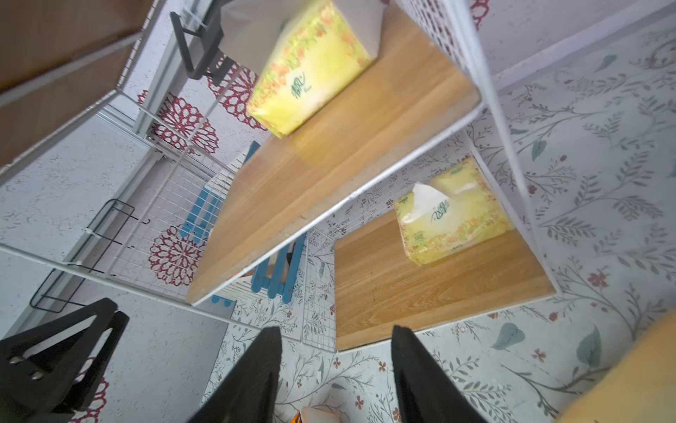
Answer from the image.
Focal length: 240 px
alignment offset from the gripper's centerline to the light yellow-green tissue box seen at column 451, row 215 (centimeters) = 14.2 to the right, 5.0 down
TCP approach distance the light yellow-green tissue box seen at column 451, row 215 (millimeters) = 196
